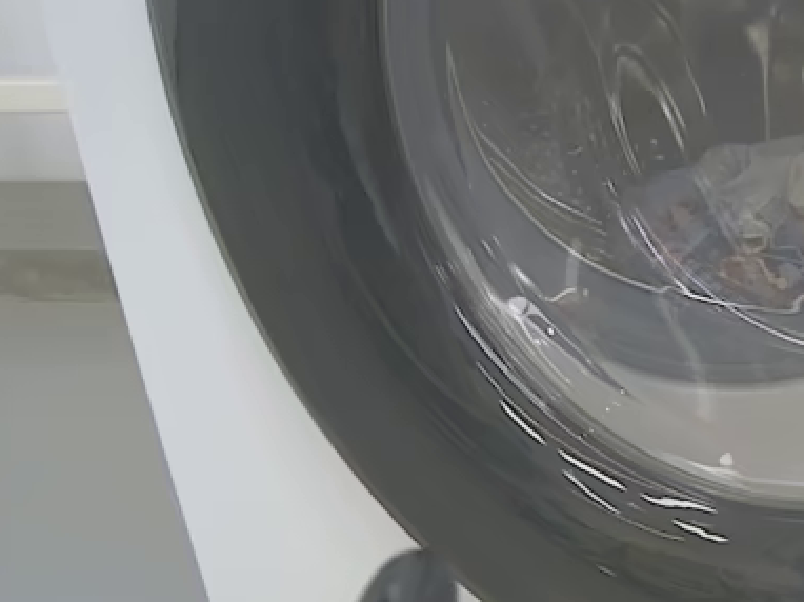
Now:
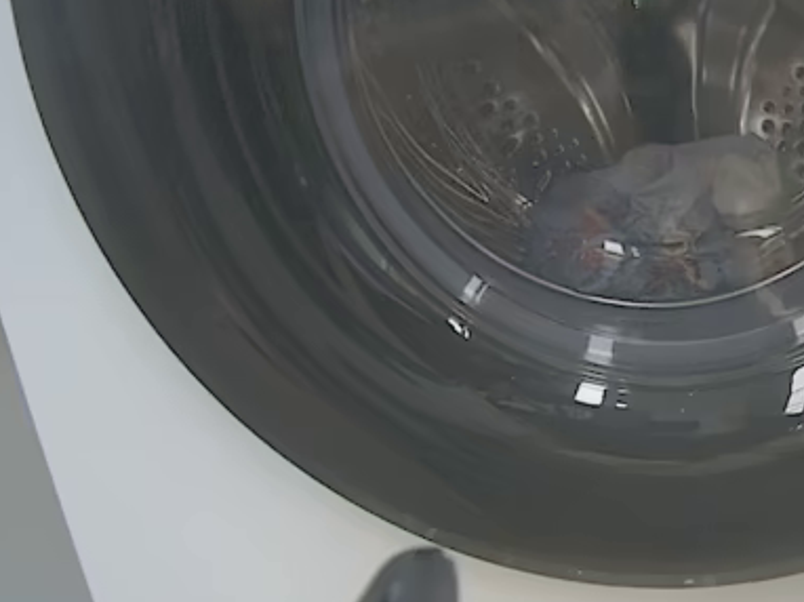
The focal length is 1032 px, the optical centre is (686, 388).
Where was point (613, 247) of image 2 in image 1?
[695, 244]
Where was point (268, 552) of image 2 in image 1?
[365, 542]
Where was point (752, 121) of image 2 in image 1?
out of view
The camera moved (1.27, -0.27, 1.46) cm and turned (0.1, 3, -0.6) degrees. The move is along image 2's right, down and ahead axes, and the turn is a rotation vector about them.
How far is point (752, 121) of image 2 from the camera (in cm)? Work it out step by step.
Same point in image 1: out of view, so can't triangulate
Depth: about 46.7 cm
